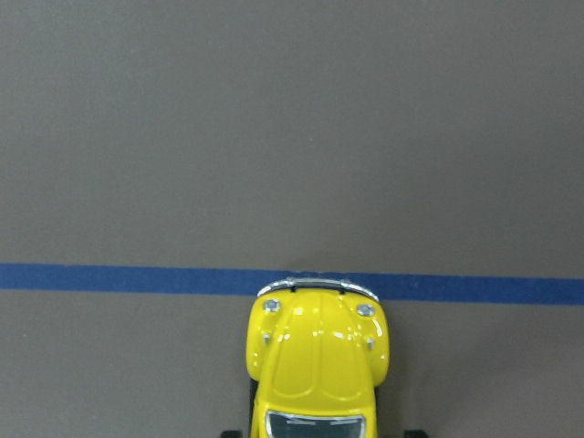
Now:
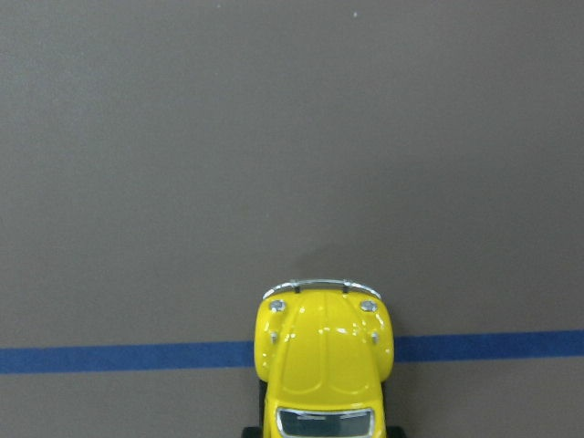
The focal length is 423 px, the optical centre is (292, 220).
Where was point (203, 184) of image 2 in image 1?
[242, 101]
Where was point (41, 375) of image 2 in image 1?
[66, 292]
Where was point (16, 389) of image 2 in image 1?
[40, 305]
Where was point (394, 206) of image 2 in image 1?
[449, 138]
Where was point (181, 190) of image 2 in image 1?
[218, 106]
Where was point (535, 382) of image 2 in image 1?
[577, 330]
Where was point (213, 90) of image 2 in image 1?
out of view
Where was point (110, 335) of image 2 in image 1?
[139, 255]
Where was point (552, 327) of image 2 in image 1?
out of view
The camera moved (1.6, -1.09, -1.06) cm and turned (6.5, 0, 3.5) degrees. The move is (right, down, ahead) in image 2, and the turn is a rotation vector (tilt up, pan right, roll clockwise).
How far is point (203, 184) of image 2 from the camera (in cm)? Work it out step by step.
Same point in image 1: (242, 101)
Lens distortion: small
With the camera's turn undone = (242, 101) rotated by (-6.5, 0, -3.5) degrees = (238, 155)
Shift in x = 238 − 203 = 35 px
Pixels from centre = 238 − 292 = -54 px
Depth = (focal length × move right − pixels from centre × move ahead) ÷ shift = (423 × 1.6 − (-54) × (-1.06)) ÷ 35 = (676.8 − 57.24) ÷ 35 = 619.56 ÷ 35 = 17.7 cm
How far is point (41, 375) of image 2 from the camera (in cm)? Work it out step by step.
Same point in image 1: (66, 292)
Lens distortion: small
With the camera's turn undone = (66, 292) rotated by (-6.5, 0, -3.5) degrees = (66, 357)
Shift in x = 66 − 41 = 25 px
Pixels from centre = 66 − 292 = -226 px
Depth = (focal length × move right − pixels from centre × move ahead) ÷ shift = (423 × 1.6 − (-226) × (-1.06)) ÷ 25 = (676.8 − 239.56) ÷ 25 = 437.24 ÷ 25 = 17.5 cm
